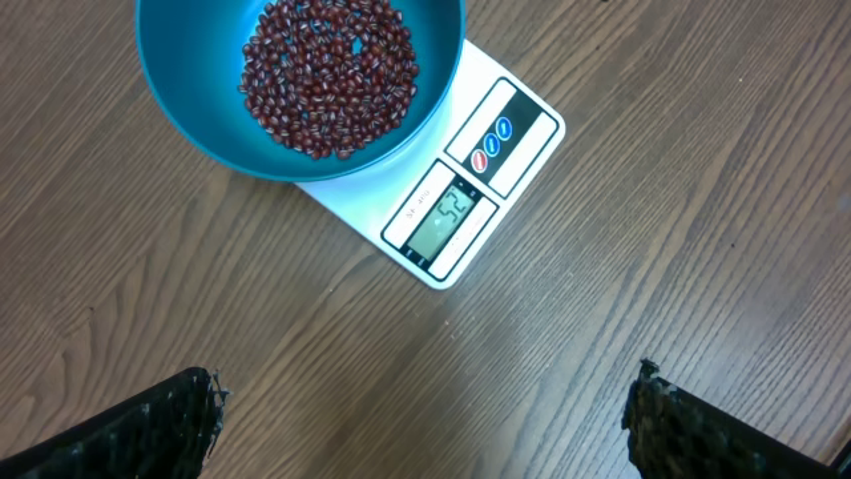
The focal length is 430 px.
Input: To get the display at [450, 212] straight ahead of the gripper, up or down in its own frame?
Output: down
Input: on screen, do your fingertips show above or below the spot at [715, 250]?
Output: below
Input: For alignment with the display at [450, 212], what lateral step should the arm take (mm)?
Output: right by 16mm
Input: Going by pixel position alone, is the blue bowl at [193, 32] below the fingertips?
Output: no
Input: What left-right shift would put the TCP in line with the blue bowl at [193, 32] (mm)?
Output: left by 137mm
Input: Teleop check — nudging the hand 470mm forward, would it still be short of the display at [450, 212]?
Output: no
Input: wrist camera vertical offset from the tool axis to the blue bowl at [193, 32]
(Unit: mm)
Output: up by 71mm
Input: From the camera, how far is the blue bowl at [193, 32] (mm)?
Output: 252mm
